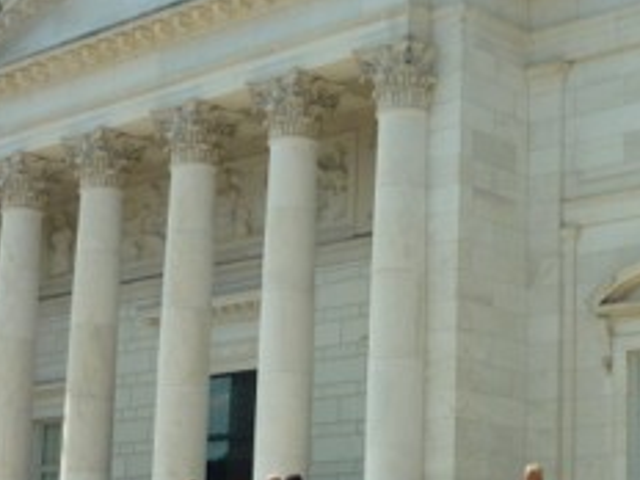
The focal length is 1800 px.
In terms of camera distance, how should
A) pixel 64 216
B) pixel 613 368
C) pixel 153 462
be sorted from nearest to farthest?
1. pixel 613 368
2. pixel 153 462
3. pixel 64 216

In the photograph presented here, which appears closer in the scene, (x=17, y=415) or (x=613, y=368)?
(x=613, y=368)

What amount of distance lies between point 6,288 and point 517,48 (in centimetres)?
1100

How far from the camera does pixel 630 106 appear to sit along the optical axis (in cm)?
2665

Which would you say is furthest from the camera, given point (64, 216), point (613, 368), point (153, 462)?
point (64, 216)

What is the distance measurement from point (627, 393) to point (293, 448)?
4947mm

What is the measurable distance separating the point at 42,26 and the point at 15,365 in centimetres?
642

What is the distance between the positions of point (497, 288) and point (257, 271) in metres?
6.86

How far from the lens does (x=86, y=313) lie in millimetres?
30892

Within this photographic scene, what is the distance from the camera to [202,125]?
1178 inches

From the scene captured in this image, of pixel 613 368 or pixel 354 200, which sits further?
pixel 354 200

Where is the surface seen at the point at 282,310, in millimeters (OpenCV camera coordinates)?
(-568, 1069, 27271)

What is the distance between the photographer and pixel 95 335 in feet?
101

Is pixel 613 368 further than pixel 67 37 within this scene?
No

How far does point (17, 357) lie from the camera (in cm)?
3262

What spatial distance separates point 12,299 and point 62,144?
3.04 meters

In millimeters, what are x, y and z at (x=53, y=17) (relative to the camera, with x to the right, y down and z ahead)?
(-4970, -4142, 33554)

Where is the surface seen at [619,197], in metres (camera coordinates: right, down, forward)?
(4.36, -0.62, 26.38)

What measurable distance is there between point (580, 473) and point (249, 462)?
748cm

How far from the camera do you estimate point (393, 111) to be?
88.5ft

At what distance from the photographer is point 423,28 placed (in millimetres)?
27151

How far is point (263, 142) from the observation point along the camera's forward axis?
32212mm

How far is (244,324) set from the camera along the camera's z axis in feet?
106
